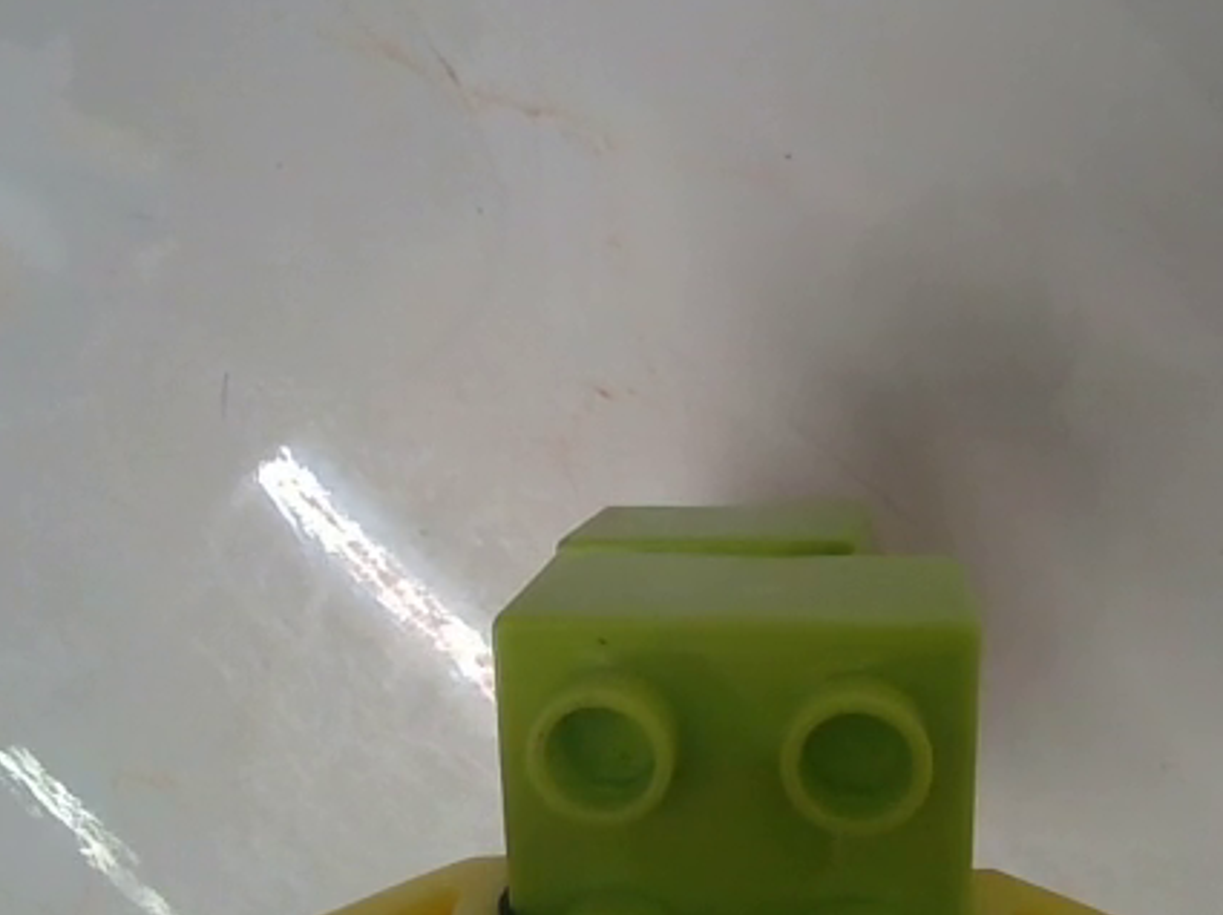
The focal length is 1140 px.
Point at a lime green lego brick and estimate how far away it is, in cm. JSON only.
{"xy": [738, 735], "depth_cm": 7.5}
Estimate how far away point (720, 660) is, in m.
0.074
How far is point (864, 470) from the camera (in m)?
0.168
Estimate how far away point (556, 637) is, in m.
0.075
